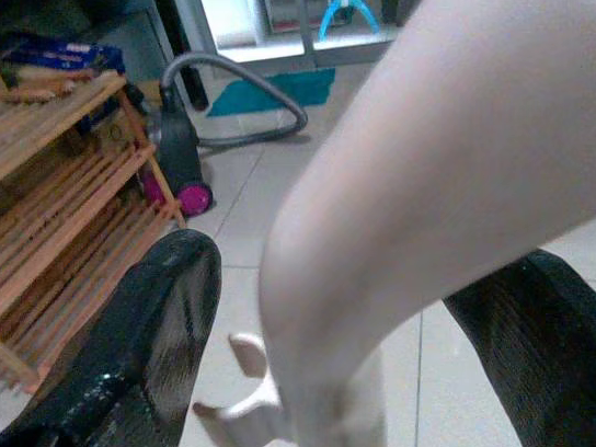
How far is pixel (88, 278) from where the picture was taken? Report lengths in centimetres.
about 106.1 cm

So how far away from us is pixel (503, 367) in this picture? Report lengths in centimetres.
about 7.7 cm

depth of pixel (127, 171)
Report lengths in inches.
about 38.5 in

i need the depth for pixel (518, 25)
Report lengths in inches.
about 2.1 in

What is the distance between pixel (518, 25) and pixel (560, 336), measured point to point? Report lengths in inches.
about 1.7 in

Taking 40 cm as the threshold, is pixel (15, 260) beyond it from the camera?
yes

